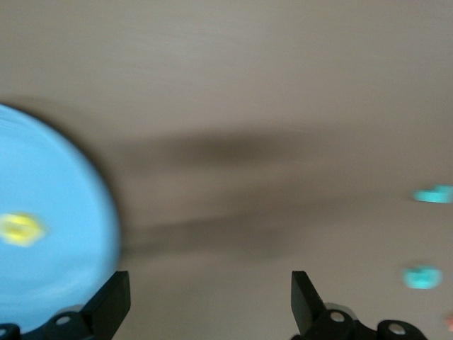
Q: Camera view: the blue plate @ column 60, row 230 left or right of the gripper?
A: Left.
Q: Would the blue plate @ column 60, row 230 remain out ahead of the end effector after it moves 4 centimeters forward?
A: Yep.
